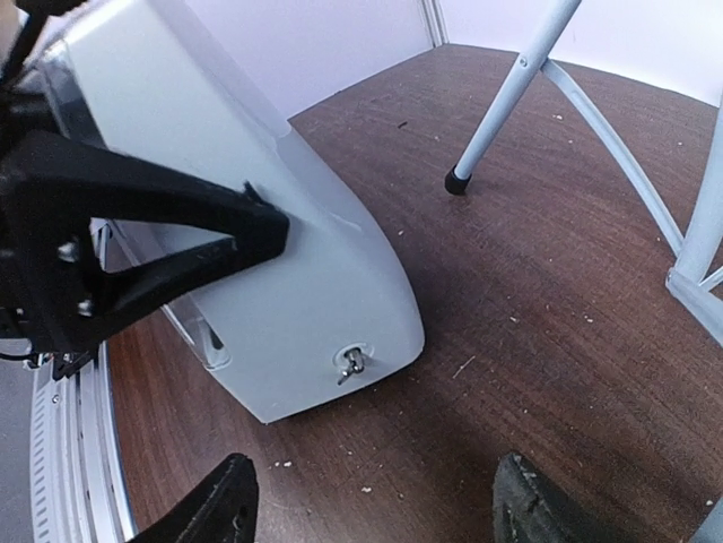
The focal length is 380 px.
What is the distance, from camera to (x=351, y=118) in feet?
1.624

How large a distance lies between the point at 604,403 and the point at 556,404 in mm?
28

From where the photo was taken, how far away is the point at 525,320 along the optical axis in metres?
0.221

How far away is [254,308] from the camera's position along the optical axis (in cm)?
14.3

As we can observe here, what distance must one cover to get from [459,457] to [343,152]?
35.2 cm

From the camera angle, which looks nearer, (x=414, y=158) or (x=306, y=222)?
(x=306, y=222)

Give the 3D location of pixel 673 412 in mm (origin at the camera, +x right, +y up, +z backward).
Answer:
(165, -77, -149)

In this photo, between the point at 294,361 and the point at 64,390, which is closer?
the point at 294,361

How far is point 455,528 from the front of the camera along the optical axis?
0.152 metres

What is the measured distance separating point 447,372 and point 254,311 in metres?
0.122

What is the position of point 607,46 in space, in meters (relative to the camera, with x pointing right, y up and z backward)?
(0.351, 0.323, -0.418)

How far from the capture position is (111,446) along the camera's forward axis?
23.6 centimetres

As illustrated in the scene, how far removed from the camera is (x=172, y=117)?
103mm

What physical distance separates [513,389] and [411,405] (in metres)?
0.058

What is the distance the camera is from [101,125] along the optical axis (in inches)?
3.75

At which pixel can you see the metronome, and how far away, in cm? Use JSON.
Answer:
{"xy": [306, 273], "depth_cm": 14.1}

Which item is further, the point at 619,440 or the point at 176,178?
the point at 619,440

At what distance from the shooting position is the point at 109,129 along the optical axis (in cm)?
9.7
